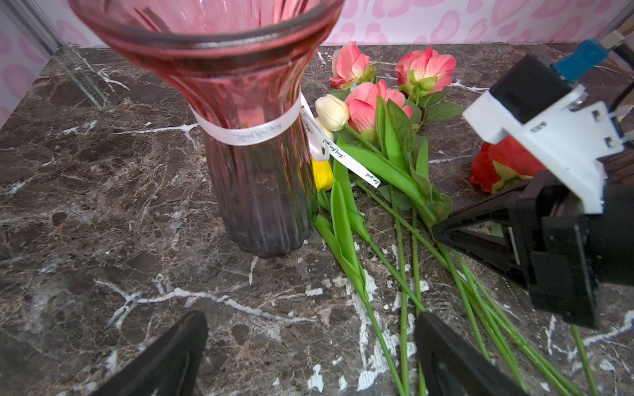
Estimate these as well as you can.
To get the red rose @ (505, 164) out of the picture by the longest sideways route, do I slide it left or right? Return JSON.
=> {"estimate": "left"}
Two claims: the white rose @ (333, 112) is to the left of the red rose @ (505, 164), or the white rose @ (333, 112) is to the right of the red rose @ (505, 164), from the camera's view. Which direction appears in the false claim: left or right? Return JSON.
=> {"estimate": "right"}
